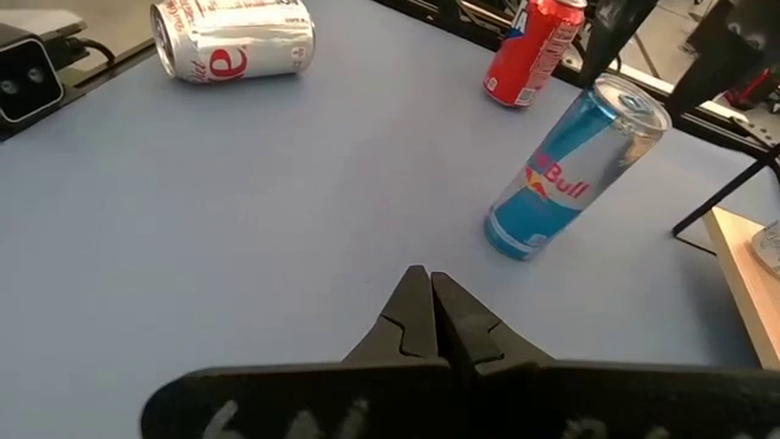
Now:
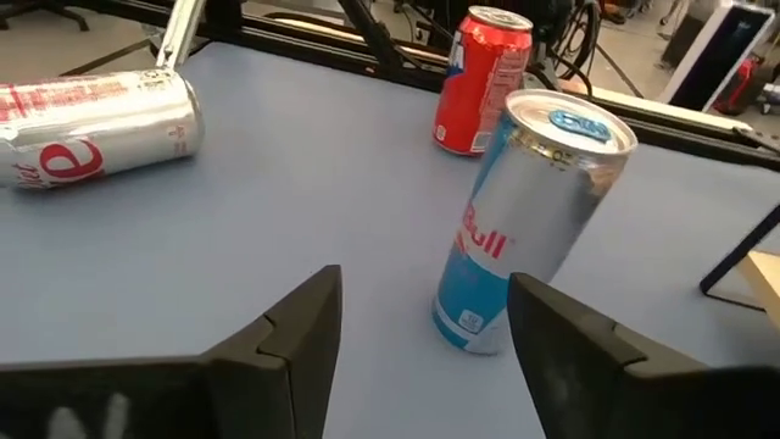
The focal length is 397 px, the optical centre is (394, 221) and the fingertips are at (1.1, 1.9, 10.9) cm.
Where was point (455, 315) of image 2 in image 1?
[520, 235]
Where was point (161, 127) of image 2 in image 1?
[289, 46]
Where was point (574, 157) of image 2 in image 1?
[632, 128]
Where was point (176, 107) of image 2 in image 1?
[300, 31]
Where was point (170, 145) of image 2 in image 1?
[290, 62]
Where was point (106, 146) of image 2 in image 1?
[251, 56]
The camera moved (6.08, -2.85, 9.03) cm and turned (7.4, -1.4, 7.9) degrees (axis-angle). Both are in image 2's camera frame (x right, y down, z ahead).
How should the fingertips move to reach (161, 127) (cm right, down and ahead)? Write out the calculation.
Match in image 1: (289, 46)
Lens distortion: small
Corrected for the turn = (289, 46) rotated by (-7.4, 1.4, -7.9) degrees = (285, 119)
Parallax in x = 285 - 161 = 124 px
Pixels from centre = 285 - 394 = -109 px
Depth = (focal length · move right - pixels from centre · move ahead) / parallax = (397 · 6.08 - (-109) · 9.03) / 124 = (2413.76 - (-984.27)) / 124 = 3398.03 / 124 = 27.4 cm
Right of the camera ≈ -16.3 cm
Down from the camera ≈ -6.5 cm
Offset = (right, down, depth) - fingertips = (-16.3, -6.5, 27.4) - (1.1, 1.9, 10.9) = (-17.4, -8.4, 16.5) cm
Would closing now pinch that exact spot? no
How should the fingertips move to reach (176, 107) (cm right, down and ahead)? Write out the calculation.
Match in image 1: (300, 31)
Lens distortion: small
Corrected for the turn = (300, 31) rotated by (-7.4, 1.4, -7.9) degrees = (294, 104)
Parallax in x = 294 - 176 = 118 px
Pixels from centre = 294 - 394 = -100 px
Depth = (focal length · move right - pixels from centre · move ahead) / parallax = (397 · 6.08 - (-100) · 9.03) / 118 = (2413.76 - (-903)) / 118 = 3316.76 / 118 = 28.1 cm
Right of the camera ≈ -15.6 cm
Down from the camera ≈ -8.1 cm
Offset = (right, down, depth) - fingertips = (-15.6, -8.1, 28.1) - (1.1, 1.9, 10.9) = (-16.7, -10.0, 17.2) cm
Would closing now pinch that exact spot? no
